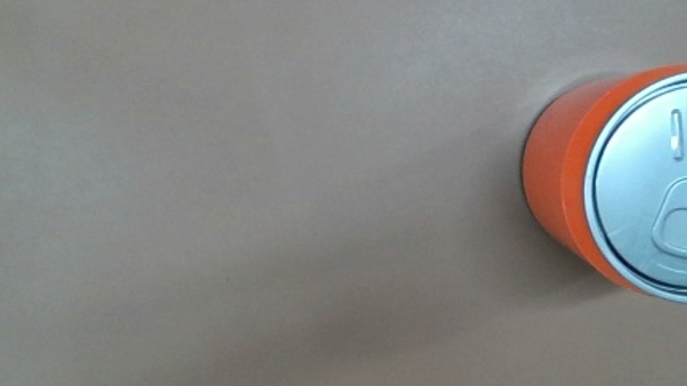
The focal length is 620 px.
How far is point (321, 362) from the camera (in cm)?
68.4
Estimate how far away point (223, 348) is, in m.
0.691
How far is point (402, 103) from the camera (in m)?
0.640
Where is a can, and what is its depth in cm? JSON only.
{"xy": [678, 176], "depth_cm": 43.4}
